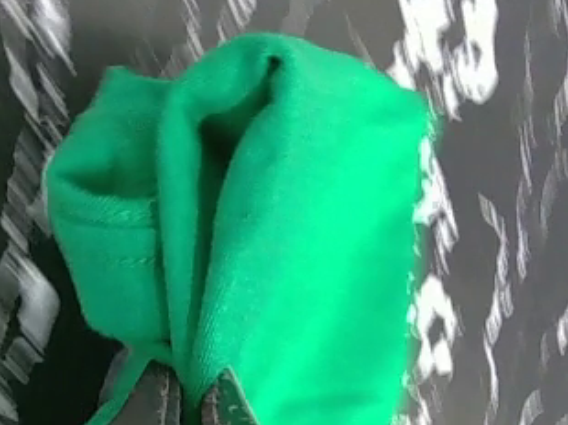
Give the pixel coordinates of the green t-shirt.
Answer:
(294, 209)

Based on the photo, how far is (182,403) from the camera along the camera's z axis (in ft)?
0.375

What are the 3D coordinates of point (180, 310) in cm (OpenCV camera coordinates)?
(-1.7, 1.6, 11.5)

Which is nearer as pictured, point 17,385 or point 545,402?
point 17,385

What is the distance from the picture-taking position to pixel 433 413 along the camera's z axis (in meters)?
0.345

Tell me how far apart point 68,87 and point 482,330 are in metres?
0.227

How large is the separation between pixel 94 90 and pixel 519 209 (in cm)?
21.6

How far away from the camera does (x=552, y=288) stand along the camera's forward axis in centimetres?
38.0

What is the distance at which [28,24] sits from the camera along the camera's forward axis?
0.817ft

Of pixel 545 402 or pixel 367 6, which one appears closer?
pixel 367 6

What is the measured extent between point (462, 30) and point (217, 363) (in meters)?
0.268

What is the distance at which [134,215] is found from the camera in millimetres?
120

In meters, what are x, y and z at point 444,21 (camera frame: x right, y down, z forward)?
(0.070, -0.084, 0.339)

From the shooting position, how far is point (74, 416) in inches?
10.19

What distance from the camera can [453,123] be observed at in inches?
13.53

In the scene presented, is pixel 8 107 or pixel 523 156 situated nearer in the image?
pixel 8 107

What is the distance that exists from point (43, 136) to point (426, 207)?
0.175m

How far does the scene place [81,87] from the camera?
0.259 metres
